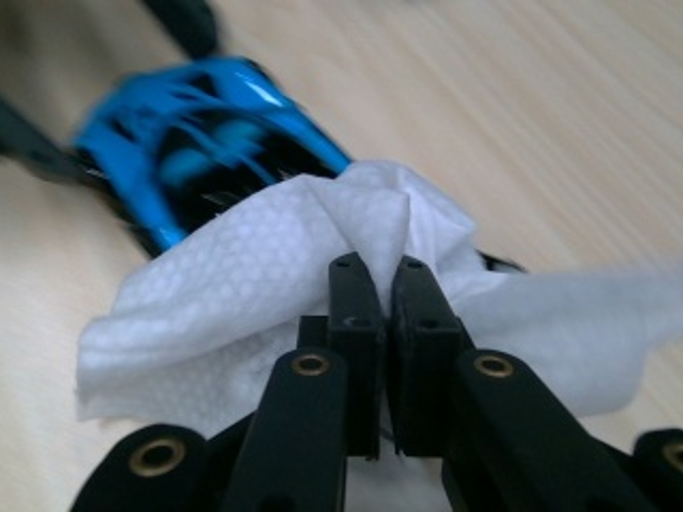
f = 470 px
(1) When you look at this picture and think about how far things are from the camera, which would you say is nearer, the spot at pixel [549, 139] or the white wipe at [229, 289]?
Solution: white wipe at [229, 289]
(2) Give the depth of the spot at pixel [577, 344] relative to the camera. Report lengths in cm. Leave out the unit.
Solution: 11.8
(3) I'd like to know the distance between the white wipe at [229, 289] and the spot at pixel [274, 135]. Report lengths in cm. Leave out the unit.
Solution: 7.3
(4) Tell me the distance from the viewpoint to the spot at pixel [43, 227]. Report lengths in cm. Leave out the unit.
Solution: 14.6
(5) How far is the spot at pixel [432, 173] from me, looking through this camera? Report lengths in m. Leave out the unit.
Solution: 0.173
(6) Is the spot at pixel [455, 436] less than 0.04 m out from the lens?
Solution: No
